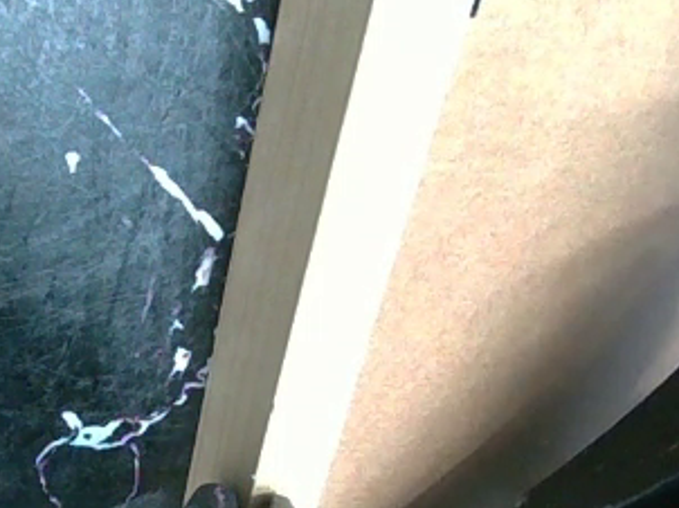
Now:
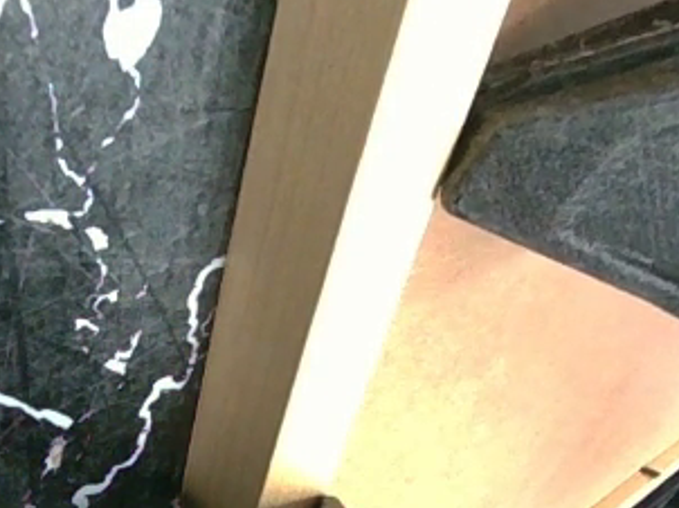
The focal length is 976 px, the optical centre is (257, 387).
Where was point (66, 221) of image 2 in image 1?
[238, 3]
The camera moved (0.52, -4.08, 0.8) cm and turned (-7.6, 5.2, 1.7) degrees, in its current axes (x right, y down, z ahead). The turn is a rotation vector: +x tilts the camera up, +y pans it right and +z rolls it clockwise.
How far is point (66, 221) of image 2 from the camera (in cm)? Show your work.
Match in image 1: (238, 3)
Lens distortion: small
Without the rotation = (238, 3) rotated by (7.6, -5.2, -1.7) degrees = (130, -157)
Parallax in y = -157 − 221 = -378 px
Pixels from centre = -157 − 387 = -544 px
Depth = (focal length × move down − pixels from centre × move ahead) / parallax = (976 × (-4.08) − (-544) × 0.8) / (-378) = (-3982.08 − (-435.2)) / (-378) = -3546.88 / (-378) = 9.4 cm
